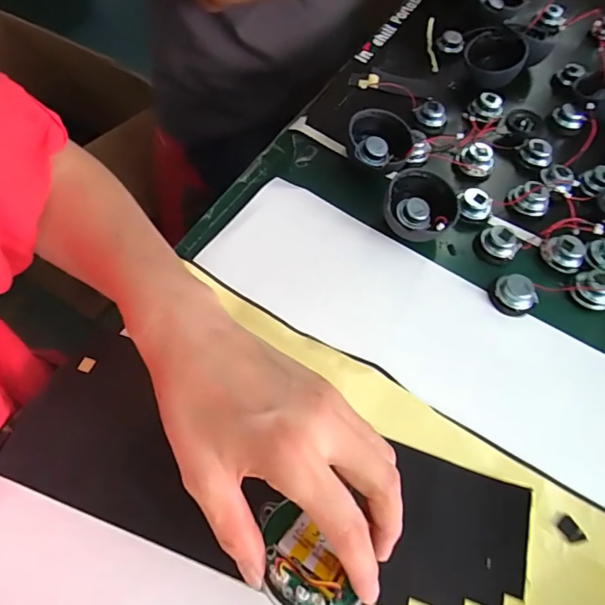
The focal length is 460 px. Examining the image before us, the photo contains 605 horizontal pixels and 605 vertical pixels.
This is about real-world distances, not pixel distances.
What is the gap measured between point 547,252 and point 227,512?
33.5cm

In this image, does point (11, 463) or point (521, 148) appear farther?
point (521, 148)

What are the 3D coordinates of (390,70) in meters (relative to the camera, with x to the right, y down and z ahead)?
(0.097, -0.257, 0.508)

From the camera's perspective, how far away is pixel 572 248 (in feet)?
1.267

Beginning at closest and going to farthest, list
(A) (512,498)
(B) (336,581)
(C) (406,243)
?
(B) (336,581)
(A) (512,498)
(C) (406,243)

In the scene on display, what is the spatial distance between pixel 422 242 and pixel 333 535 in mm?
262

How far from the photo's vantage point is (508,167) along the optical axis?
18.47 inches

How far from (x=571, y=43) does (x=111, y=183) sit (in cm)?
61.8

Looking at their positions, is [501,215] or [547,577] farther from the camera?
[501,215]

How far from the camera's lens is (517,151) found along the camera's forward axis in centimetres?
46.0

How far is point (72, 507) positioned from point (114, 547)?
3.5 centimetres

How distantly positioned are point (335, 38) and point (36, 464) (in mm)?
665

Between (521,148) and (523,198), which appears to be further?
(521,148)

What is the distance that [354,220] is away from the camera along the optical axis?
15.76 inches

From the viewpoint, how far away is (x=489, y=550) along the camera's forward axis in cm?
27.3

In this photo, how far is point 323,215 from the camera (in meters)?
0.401

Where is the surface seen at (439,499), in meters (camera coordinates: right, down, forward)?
(0.086, 0.124, 0.289)

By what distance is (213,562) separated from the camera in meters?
0.263

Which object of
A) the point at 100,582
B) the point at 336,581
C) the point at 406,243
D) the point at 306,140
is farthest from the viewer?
the point at 306,140

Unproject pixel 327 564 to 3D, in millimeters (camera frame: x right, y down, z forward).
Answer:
(12, 127, 223)

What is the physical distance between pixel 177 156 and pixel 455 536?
802 mm

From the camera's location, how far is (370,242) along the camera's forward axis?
394 mm

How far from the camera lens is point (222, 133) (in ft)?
2.155
